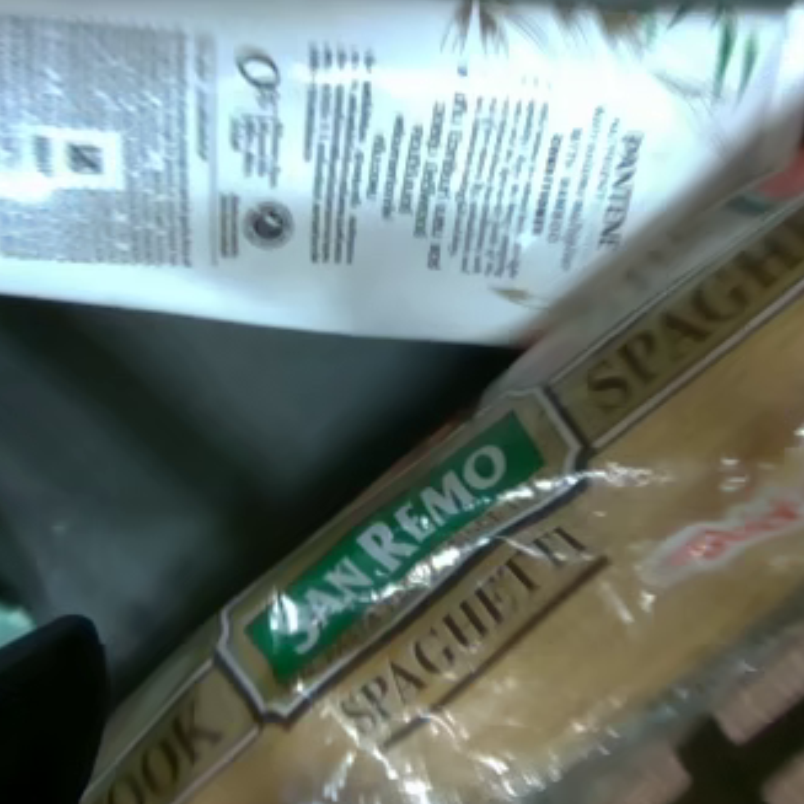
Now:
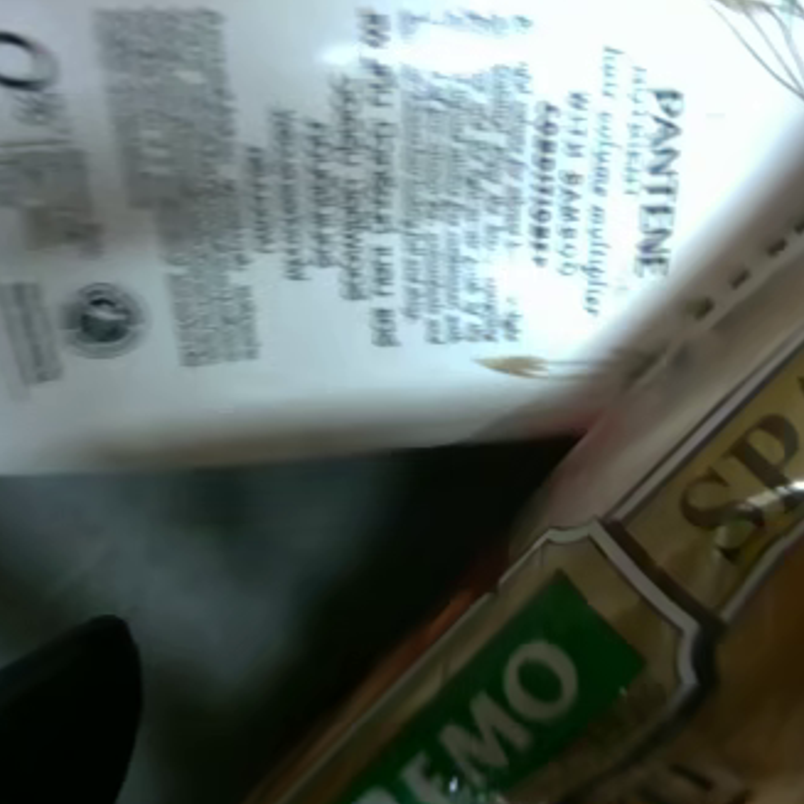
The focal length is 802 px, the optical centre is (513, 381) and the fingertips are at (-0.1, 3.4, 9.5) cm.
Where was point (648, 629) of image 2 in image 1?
[551, 445]
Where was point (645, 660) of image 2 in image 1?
[545, 461]
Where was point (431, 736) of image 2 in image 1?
[416, 494]
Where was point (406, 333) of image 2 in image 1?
[447, 262]
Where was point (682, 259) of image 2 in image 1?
[625, 241]
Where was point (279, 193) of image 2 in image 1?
[387, 164]
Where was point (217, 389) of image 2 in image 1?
[325, 279]
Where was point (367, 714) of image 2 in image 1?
[379, 489]
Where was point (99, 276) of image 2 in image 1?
[273, 198]
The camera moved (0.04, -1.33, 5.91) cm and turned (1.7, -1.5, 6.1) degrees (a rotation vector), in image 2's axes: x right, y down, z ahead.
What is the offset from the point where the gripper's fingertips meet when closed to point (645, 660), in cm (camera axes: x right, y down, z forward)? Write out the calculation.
Match in image 1: (545, 461)
Lens distortion: small
Without the rotation = (545, 461) rotated by (-1.7, 1.5, -6.1) degrees = (576, 480)
Disparity in y = 480 - 660 = -180 px
Pixels from centre = 480 - 381 = 99 px
Depth = (focal length * move down - pixels from centre * move ahead) / disparity = (802 * (-1.33) - 99 * 5.91) / (-180) = (-1066.66 - 585.09) / (-180) = -1651.75 / (-180) = 9.2 cm
Right of the camera = (x - centre x) * depth / focal length = (645 - 513) * 9.2 / 802 = 1.5 cm
Down from the camera = (y - centre y) * depth / focal length = (660 - 381) * 9.2 / 802 = 3.2 cm
Offset = (right, down, depth) - fingertips = (1.5, 3.2, 9.2) - (-0.1, 3.4, 9.5) = (1.6, -0.2, -0.3) cm
Between the fingers? yes
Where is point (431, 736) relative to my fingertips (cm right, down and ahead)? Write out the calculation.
Match in image 1: (416, 494)
Lens distortion: small
Without the rotation = (416, 494) rotated by (-1.7, 1.5, -6.1) degrees = (451, 527)
Disparity in y = 527 - 736 = -209 px
Pixels from centre = 527 - 381 = 146 px
Depth = (focal length * move down - pixels from centre * move ahead) / disparity = (802 * (-1.33) - 146 * 5.91) / (-209) = (-1066.66 - 862.86) / (-209) = -1929.52 / (-209) = 9.2 cm
Right of the camera = (x - centre x) * depth / focal length = (431 - 513) * 9.2 / 802 = -0.9 cm
Down from the camera = (y - centre y) * depth / focal length = (736 - 381) * 9.2 / 802 = 4.1 cm
Offset = (right, down, depth) - fingertips = (-0.9, 4.1, 9.2) - (-0.1, 3.4, 9.5) = (-0.8, 0.7, -0.3) cm
Between the fingers? yes
